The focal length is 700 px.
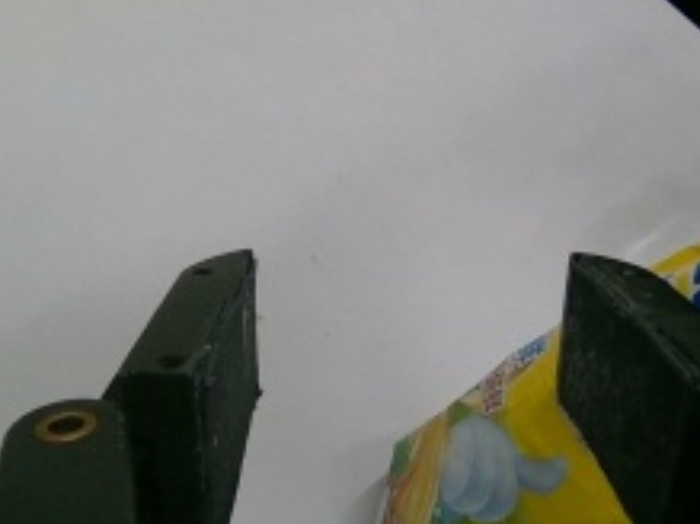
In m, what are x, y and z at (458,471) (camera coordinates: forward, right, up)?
(0.173, 0.027, -0.053)

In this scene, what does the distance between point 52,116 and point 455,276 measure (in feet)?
0.597

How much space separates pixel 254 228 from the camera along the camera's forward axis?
11.25 inches

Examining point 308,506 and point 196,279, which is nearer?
point 196,279

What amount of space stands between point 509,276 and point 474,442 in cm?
16.6

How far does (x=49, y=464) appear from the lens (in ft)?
0.212

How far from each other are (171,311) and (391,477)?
0.464ft

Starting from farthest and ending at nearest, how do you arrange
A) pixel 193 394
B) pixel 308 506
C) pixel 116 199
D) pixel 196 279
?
pixel 116 199
pixel 308 506
pixel 196 279
pixel 193 394

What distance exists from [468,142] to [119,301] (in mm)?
211

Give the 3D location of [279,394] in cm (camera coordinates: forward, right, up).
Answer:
(24.6, -2.5, -4.8)

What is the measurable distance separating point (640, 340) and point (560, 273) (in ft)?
0.883

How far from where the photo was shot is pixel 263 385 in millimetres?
246

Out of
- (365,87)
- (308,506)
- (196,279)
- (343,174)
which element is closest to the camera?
(196,279)

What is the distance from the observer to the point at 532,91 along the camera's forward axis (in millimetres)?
429

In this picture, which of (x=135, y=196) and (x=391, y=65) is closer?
(x=135, y=196)

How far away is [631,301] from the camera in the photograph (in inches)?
3.52

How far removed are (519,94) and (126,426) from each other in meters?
0.387

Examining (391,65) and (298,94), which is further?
(391,65)

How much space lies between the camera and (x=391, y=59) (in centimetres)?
39.2

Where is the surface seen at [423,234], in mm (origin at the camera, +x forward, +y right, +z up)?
(321, 34, 12)

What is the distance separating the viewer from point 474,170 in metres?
0.364

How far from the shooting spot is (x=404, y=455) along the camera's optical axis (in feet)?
0.692

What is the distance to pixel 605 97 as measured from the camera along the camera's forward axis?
1.500 ft
